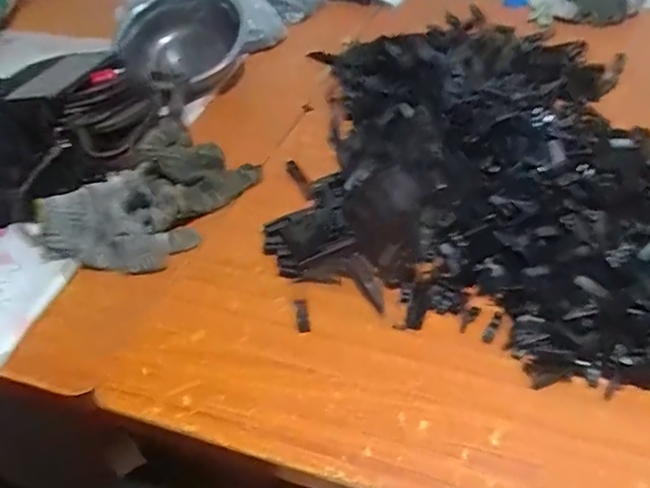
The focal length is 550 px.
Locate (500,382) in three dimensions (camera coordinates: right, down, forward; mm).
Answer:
(152, 119, 469)

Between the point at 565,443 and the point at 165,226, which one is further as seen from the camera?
the point at 165,226

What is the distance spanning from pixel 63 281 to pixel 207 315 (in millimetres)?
157

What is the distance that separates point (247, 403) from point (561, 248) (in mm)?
317

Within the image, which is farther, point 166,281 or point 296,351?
point 166,281

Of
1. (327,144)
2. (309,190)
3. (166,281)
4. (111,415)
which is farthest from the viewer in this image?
(327,144)

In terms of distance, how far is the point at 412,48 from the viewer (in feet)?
2.722

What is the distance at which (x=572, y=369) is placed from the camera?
1.518 ft

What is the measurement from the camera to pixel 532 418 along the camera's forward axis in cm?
44.2

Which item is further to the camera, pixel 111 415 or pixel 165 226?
pixel 165 226

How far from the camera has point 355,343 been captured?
0.501 m

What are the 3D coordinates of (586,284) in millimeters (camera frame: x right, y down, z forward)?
(235, 36, 483)

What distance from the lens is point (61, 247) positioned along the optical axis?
0.588 meters

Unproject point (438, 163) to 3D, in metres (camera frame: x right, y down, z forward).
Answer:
(0.132, -0.094, 0.638)

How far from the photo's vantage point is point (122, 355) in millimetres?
508

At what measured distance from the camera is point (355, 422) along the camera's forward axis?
1.473 ft

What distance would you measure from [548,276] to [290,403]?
261mm

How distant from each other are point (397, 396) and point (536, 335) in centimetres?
13.7

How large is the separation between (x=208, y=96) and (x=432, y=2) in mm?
500

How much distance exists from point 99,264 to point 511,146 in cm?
47.0

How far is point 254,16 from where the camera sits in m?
0.952

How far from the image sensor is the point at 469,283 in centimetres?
53.9

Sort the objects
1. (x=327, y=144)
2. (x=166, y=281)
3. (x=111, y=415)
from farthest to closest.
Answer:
(x=327, y=144) > (x=166, y=281) > (x=111, y=415)
